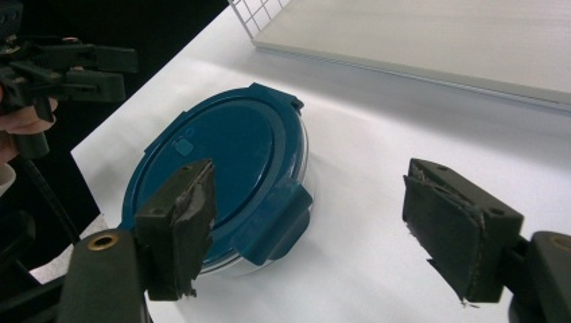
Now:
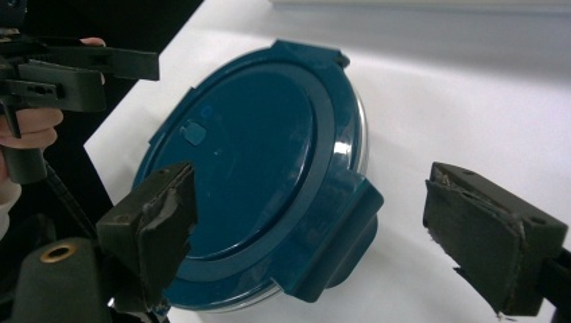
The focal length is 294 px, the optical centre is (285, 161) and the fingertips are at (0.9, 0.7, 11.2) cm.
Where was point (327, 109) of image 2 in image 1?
[283, 137]
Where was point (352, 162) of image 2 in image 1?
[293, 173]
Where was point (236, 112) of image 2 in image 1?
[217, 134]
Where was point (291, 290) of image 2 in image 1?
[245, 254]
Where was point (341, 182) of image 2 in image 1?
[283, 184]
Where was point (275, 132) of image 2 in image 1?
[243, 150]
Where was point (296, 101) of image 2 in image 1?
[260, 129]
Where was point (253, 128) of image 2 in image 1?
[229, 146]
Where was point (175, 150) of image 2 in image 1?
[167, 158]
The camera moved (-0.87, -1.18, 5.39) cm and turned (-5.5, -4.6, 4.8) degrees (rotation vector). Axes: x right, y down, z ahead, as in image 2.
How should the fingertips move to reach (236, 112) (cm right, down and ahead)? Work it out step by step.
In image 1: (217, 134)
Lens distortion: small
With the camera's turn undone = (217, 134) rotated by (5.5, 4.6, -4.8) degrees = (238, 111)
Parallax in x = 238 − 236 = 2 px, too small to triangulate
Depth by eye ≈ 16.4 cm
Right of the camera = (x − centre x) × depth / focal length = (236 − 285) × 16.4 / 294 = -2.7 cm
Down from the camera = (y − centre y) × depth / focal length = (112 − 161) × 16.4 / 294 = -2.7 cm
From the fingertips = (right, down, depth) − fingertips = (-2.7, -2.7, 16.4) − (0.9, 0.7, 11.2) = (-3.6, -3.4, 5.2) cm
Is that point where the fingertips would close? no
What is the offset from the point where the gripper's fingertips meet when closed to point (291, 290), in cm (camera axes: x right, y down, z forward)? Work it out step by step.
In image 1: (245, 254)
Lens distortion: small
With the camera's turn undone = (245, 254) rotated by (5.5, 4.6, -4.8) degrees = (276, 225)
Parallax in y = 225 − 290 = -65 px
Pixels from centre = 225 − 161 = 64 px
Depth = (focal length × move down − pixels from centre × move ahead) / parallax = (294 × (-1.18) − 64 × 5.39) / (-65) = (-346.92 − 344.96) / (-65) = -691.88 / (-65) = 10.6 cm
Right of the camera = (x − centre x) × depth / focal length = (291 − 285) × 10.6 / 294 = 0.2 cm
Down from the camera = (y − centre y) × depth / focal length = (290 − 161) × 10.6 / 294 = 4.7 cm
From the fingertips = (right, down, depth) − fingertips = (0.2, 4.7, 10.6) − (0.9, 0.7, 11.2) = (-0.7, 4.0, -0.6) cm
Is that point where the fingertips would close? no
